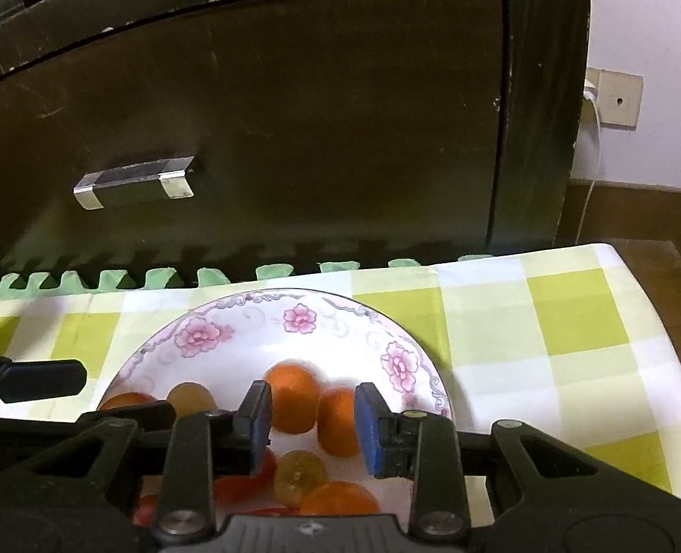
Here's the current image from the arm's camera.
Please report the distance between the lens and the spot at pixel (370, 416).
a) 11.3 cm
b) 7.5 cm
a
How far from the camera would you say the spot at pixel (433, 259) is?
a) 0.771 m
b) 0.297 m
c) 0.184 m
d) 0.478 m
b
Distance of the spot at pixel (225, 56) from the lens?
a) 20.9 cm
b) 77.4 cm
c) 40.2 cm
a
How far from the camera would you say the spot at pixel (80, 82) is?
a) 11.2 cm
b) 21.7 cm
b
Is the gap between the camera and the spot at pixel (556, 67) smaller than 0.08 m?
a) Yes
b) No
b
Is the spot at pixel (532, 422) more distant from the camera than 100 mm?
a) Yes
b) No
a
